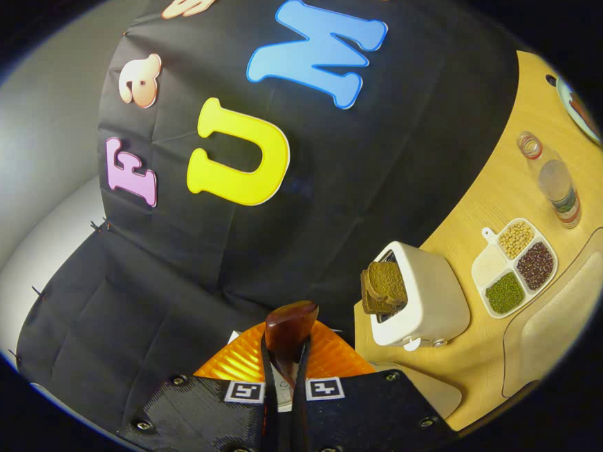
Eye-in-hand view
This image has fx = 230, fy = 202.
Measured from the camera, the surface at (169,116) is 54 centimetres away.
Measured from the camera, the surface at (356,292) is 79 centimetres away.
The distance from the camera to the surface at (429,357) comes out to 35 centimetres.
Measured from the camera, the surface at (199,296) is 80 centimetres away.
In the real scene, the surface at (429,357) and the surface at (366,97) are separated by 70 centimetres, point to point.
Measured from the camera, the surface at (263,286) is 82 centimetres away.
